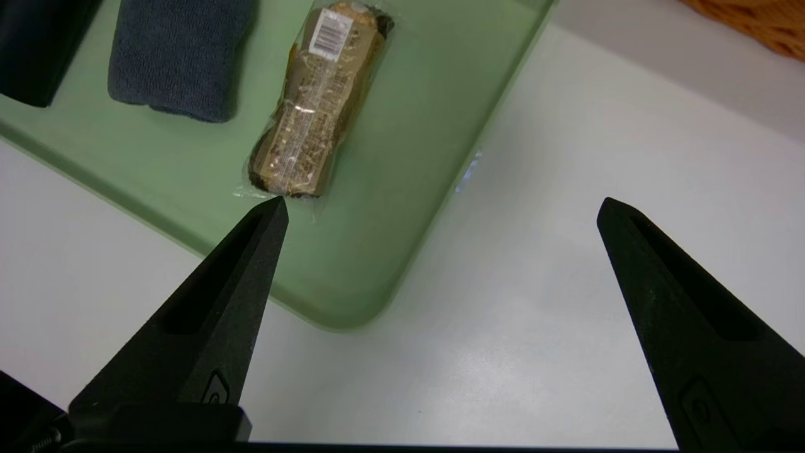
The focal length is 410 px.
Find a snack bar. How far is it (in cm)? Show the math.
Pixel: (314, 119)
Edges: (284, 85), (357, 114)
Size in pixels = √((357 - 284)² + (114 - 85)²) = 79 px
Real size ≈ 4.3 cm
Depth = focal length × real size / size in pixels = 410 × 4.3 / 79 = 22.3 cm
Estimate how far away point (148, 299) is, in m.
0.263
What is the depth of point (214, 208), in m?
0.259
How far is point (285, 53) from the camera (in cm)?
25.6
